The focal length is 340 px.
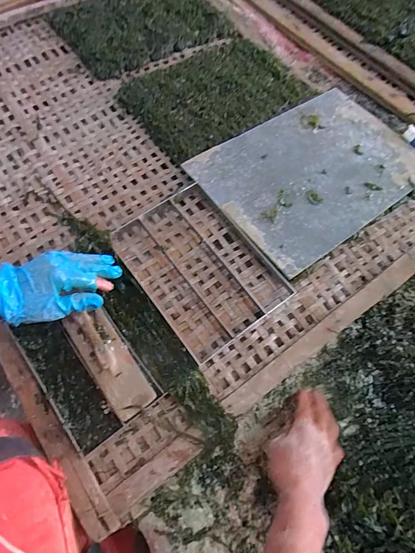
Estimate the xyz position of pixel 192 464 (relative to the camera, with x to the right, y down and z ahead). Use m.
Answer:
(-0.020, 0.247, 0.450)

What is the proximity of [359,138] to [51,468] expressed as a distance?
74.0cm

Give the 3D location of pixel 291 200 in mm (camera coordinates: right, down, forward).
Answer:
(143, -130, 584)

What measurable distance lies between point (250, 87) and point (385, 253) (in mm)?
437

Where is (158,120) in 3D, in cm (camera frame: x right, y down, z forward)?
(-9.4, -30.3, 66.2)

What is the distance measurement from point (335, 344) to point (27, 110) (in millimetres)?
730

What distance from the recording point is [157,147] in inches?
25.40

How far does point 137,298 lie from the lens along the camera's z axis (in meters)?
0.507

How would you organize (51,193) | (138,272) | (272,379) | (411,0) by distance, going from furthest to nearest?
(411,0)
(51,193)
(138,272)
(272,379)

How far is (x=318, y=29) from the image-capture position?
0.851 metres

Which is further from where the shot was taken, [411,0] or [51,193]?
[411,0]

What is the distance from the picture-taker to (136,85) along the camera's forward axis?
70.6cm

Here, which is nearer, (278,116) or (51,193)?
(51,193)

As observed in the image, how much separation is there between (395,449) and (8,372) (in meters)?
0.546

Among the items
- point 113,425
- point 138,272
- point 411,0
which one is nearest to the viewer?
point 113,425

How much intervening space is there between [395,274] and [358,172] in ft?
0.658

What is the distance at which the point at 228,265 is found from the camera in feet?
1.797

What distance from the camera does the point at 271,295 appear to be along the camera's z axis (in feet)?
1.757

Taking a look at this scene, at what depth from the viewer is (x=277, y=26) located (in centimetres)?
88.1

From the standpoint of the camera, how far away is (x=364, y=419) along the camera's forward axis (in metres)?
0.516

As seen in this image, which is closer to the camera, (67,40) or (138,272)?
(138,272)

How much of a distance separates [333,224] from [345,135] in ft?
0.743

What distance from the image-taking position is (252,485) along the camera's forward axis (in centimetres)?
46.2
